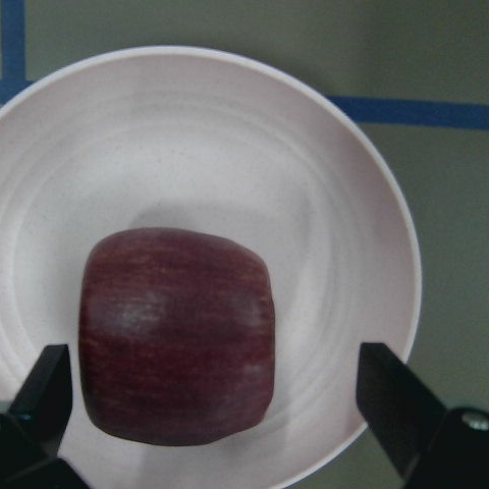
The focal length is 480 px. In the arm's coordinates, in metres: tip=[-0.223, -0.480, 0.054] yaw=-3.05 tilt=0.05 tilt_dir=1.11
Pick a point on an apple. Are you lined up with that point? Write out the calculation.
Apple: pixel (177, 308)
Going straight down, the gripper lands at: (212, 358)
Offset right in the image: about -0.011 m
Offset up in the image: about 0.023 m
Image right, in the arm's axes = (cos(yaw), sin(yaw)) = (cos(-3.05), sin(-3.05)) = (-0.996, -0.091)
Image up, in the arm's axes = (-sin(yaw), cos(yaw)) = (0.091, -0.996)
Move = offset right * image right + offset up * image up = -0.011 * (-0.996, -0.091) + 0.023 * (0.091, -0.996) = (0.013, -0.022) m
New position = tip + move = (-0.223, -0.480) + (0.013, -0.022) = (-0.210, -0.502) m
Distance to move = sqrt(0.013^2 + (-0.022)^2) = 0.026 m
Lined up (within 0.02 m)? 0.026 >= 0.02, so no
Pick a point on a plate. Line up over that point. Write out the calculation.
Plate: pixel (201, 140)
Going straight down, the gripper lands at: (212, 358)
Offset right in the image: about -0.004 m
Offset up in the image: about 0.070 m
Image right, in the arm's axes = (cos(yaw), sin(yaw)) = (cos(-3.05), sin(-3.05)) = (-0.996, -0.091)
Image up, in the arm's axes = (-sin(yaw), cos(yaw)) = (0.091, -0.996)
Move = offset right * image right + offset up * image up = -0.004 * (-0.996, -0.091) + 0.070 * (0.091, -0.996) = (0.010, -0.069) m
New position = tip + move = (-0.223, -0.480) + (0.010, -0.069) = (-0.213, -0.549) m
Distance to move = sqrt(0.010^2 + (-0.069)^2) = 0.070 m
Lined up already (within 0.02 m)? 0.070 >= 0.02, so no
